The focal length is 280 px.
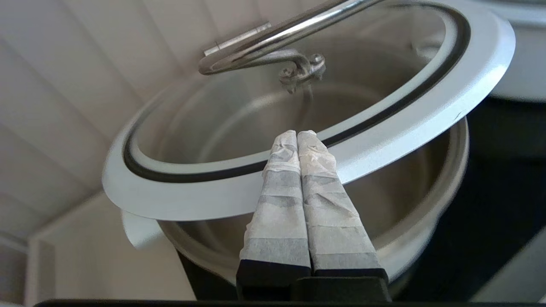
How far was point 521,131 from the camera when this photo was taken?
13.19 inches

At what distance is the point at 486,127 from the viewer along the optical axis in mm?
352

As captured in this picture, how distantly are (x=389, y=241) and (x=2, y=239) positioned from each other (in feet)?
1.762

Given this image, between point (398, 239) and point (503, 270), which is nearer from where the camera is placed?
point (398, 239)

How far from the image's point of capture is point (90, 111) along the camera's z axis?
0.377 metres

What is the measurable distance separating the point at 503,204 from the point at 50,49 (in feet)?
1.729

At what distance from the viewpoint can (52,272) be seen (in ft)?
1.286

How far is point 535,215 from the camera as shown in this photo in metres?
0.281

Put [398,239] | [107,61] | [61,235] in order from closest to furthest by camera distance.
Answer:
[398,239]
[107,61]
[61,235]

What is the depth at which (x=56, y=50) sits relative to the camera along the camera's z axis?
312mm

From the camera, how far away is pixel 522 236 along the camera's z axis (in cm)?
27.2

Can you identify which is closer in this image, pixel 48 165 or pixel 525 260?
pixel 525 260

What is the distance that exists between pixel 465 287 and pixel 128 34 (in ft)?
1.526

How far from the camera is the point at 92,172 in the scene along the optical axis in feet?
1.428

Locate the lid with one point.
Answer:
[227,195]

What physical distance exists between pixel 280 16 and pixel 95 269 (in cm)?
47.2

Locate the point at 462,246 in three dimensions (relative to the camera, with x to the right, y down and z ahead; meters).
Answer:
(0.193, 0.092, 0.280)

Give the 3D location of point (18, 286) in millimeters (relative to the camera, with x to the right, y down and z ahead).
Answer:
(-370, 189, 398)
